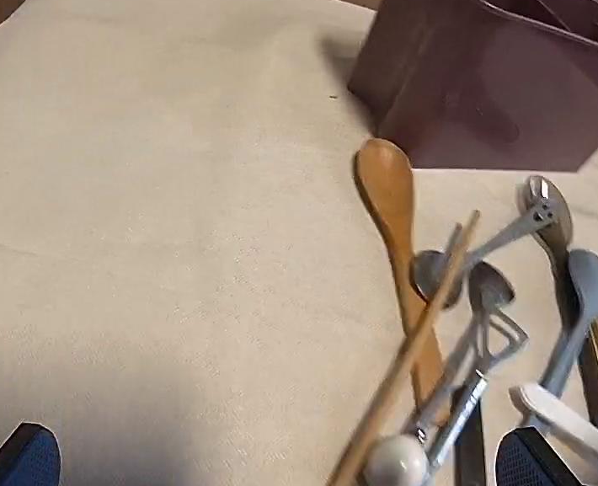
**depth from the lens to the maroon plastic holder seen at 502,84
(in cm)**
23.3 centimeters

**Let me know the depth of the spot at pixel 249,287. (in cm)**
19.8 centimeters

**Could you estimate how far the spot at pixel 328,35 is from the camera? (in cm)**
34.3 centimeters

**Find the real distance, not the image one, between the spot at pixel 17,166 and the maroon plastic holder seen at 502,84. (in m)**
0.230 meters

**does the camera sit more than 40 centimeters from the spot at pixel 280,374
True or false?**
false

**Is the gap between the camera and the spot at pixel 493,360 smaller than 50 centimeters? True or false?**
true

